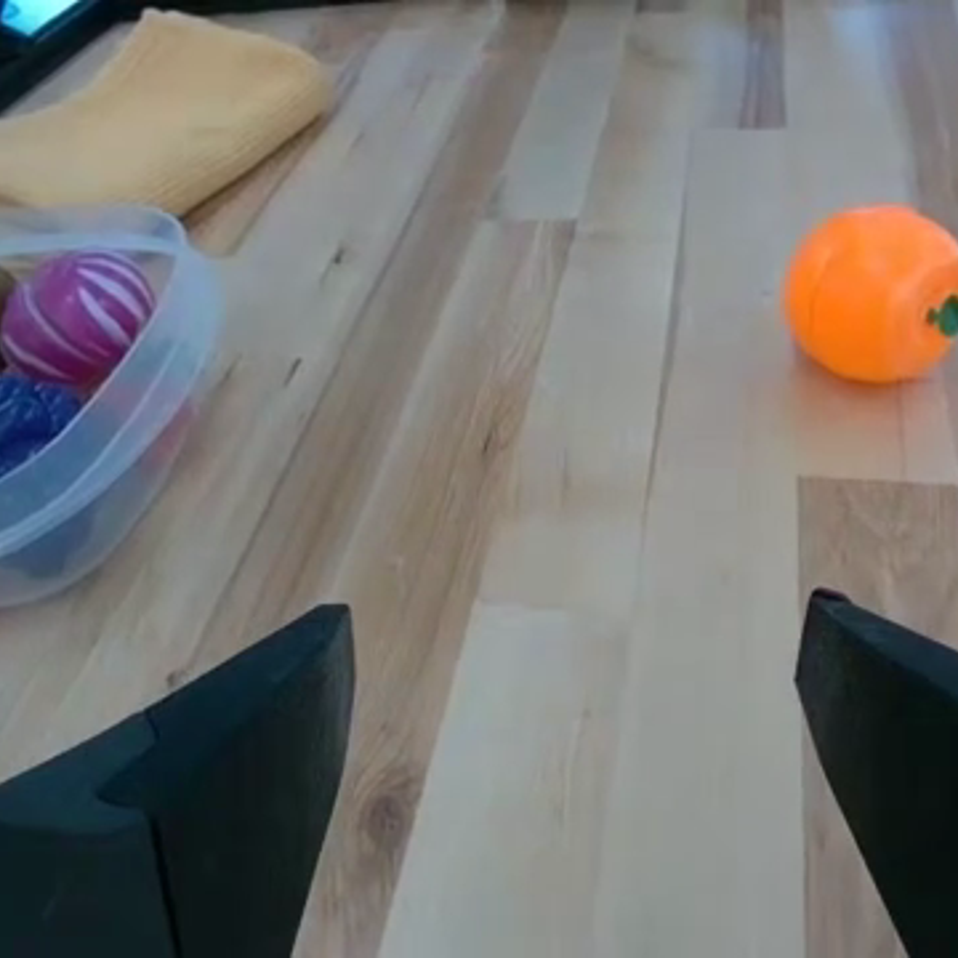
The span of the orange toy fruit from edge to edge is 5 cm.
The camera is separated from the orange toy fruit by 26 cm.
